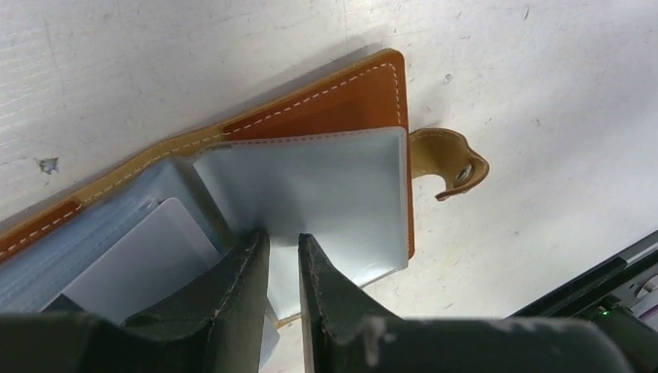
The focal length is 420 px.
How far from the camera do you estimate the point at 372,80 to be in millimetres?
134

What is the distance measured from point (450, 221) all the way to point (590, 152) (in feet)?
0.320

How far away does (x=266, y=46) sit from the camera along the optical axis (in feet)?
0.381

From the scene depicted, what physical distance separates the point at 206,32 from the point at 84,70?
0.031 metres

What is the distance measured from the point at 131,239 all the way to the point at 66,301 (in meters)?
0.022

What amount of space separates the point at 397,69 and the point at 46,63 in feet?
0.325

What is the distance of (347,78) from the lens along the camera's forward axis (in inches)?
5.14

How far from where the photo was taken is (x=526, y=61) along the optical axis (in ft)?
0.573

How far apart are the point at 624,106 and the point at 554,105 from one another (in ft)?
0.205

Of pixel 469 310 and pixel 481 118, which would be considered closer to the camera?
pixel 481 118

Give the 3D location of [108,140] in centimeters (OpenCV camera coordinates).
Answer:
(-5.9, -1.2, 10.7)

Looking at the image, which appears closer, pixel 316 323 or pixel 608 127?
pixel 316 323

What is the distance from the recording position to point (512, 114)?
0.189 metres

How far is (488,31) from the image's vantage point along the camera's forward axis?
0.511 feet

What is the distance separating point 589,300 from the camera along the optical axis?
371 millimetres

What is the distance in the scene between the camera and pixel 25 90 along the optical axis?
3.60 inches

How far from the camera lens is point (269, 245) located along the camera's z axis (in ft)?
0.483

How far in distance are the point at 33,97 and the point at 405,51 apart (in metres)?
0.109

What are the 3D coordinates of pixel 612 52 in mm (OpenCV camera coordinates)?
(129, -61, 202)

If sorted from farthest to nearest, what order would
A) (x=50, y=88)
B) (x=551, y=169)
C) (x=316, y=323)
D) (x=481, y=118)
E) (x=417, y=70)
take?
(x=551, y=169) > (x=481, y=118) > (x=417, y=70) > (x=50, y=88) > (x=316, y=323)

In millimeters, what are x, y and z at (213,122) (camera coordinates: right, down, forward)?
(-34, -18, 120)

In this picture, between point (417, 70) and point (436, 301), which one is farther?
point (436, 301)

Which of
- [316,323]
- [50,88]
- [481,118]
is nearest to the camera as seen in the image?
[316,323]
